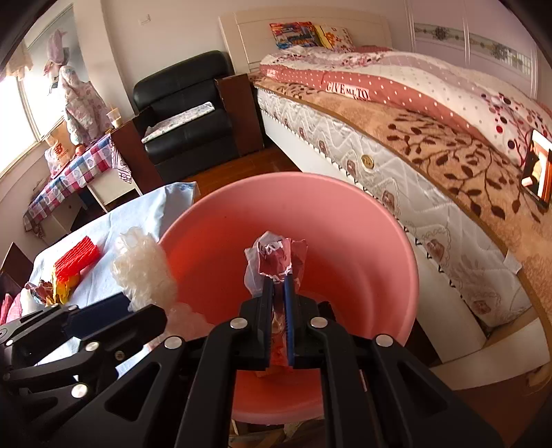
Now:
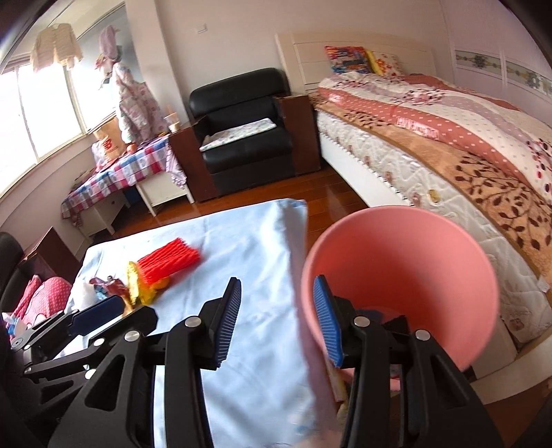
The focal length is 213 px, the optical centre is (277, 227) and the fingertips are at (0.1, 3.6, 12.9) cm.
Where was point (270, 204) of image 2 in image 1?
[159, 191]
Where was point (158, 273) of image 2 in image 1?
[66, 272]
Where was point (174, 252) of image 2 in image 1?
[81, 251]
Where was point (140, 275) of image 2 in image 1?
[59, 276]
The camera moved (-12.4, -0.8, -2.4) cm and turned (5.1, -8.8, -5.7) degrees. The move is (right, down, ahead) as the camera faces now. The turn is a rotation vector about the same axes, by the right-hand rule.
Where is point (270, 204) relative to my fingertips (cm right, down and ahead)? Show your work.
Match in image 1: (159, 191)
Lens distortion: too large to triangulate
Depth ≈ 35.6 cm
Right of the camera = (x - centre x) × depth / focal length = (270 - 277) × 35.6 / 213 = -1.2 cm
Down from the camera = (y - centre y) × depth / focal length = (204 - 227) × 35.6 / 213 = -3.8 cm
Offset = (right, down, depth) - fingertips = (-1.2, -3.8, 35.6) - (0.1, 3.6, 12.9) = (-1.3, -7.4, 22.7) cm
Between the fingers? no
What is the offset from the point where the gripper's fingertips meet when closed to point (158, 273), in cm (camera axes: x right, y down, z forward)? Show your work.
Match in image 1: (66, 272)
Lens distortion: too large to triangulate
Depth ≈ 26.1 cm
Right of the camera ≈ -16.7 cm
Down from the camera ≈ 6.5 cm
Offset = (right, down, depth) - fingertips = (-16.7, 6.5, 26.1) - (0.1, 3.6, 12.9) = (-16.8, 2.9, 13.2) cm
Between the fingers? no
